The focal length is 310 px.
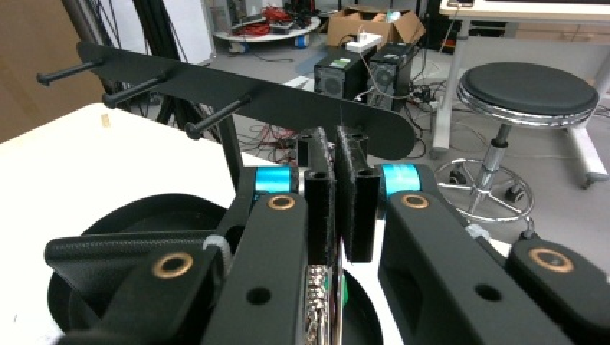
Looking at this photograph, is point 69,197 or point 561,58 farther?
point 561,58

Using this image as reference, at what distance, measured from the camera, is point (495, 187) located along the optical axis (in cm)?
126.8

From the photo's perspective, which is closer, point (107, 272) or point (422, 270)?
point (422, 270)

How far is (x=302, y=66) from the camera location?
7.634 ft

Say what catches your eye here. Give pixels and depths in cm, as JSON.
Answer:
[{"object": "bar", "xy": [238, 89], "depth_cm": 17.1}]

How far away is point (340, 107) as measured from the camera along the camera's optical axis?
143mm

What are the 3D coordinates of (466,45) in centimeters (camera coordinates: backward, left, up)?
(-144.3, -75.1, 59.0)

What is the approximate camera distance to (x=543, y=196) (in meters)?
1.236

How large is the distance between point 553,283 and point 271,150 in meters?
1.568

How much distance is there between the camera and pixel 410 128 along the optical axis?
0.133 metres

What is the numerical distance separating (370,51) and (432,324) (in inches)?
66.32

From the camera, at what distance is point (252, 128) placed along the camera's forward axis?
1773 mm

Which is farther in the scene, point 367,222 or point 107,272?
point 107,272

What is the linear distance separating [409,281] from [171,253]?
0.164 ft

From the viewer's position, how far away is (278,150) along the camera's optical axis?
1594 mm

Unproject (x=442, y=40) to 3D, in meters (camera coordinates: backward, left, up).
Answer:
(-2.330, -1.029, 0.983)

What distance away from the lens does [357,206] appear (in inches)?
3.43

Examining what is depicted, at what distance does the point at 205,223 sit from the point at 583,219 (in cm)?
138.6
